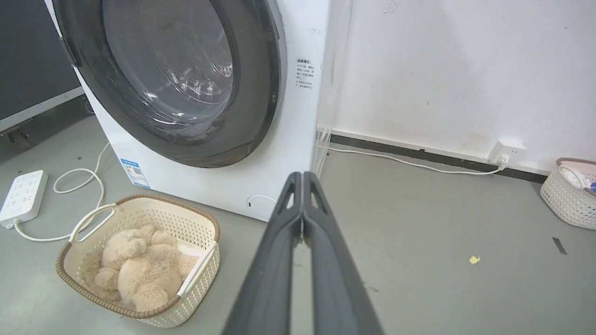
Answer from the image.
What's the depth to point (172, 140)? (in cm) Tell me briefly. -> I'd say 51.0 cm.
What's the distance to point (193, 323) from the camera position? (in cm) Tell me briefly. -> About 48.7 cm.
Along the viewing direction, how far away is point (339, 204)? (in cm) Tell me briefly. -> Maybe 77.5 cm.
